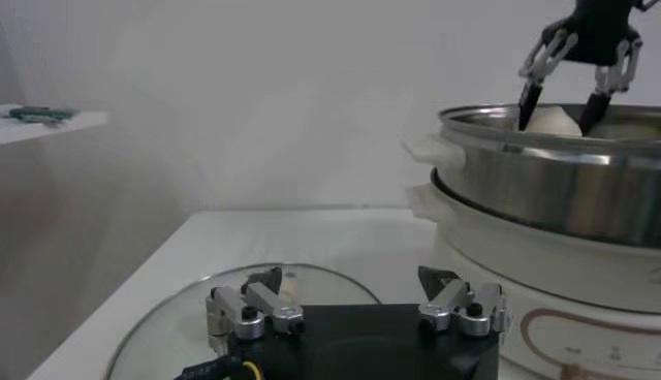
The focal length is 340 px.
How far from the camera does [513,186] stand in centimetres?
27.0

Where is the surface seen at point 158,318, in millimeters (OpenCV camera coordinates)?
(-207, 148, 397)

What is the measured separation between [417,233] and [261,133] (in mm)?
349

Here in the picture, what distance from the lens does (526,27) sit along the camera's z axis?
0.591 metres

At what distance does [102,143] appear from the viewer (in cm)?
67.0

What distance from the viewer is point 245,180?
2.276 ft

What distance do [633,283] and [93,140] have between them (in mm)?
834

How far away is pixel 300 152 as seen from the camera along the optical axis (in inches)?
26.49

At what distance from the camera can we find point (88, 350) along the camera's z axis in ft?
1.164

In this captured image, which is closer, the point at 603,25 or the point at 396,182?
the point at 603,25

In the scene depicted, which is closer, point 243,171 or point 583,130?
point 583,130

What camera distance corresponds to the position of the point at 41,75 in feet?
2.061

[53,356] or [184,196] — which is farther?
[184,196]

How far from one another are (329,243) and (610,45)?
43.7 centimetres

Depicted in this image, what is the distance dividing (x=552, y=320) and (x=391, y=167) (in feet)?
1.429

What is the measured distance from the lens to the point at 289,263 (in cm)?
50.2

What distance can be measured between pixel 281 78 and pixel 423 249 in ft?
1.292

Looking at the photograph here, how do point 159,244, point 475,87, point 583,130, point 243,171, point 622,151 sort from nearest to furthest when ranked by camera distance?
point 622,151, point 583,130, point 475,87, point 243,171, point 159,244

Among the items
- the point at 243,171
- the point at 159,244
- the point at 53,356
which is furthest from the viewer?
the point at 159,244

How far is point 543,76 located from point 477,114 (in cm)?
9.1

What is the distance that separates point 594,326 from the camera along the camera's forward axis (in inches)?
10.41

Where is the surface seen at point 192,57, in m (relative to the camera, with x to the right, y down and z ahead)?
(-0.257, -0.248, 0.615)

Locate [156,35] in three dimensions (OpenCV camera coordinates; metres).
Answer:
(-0.318, -0.282, 0.603)
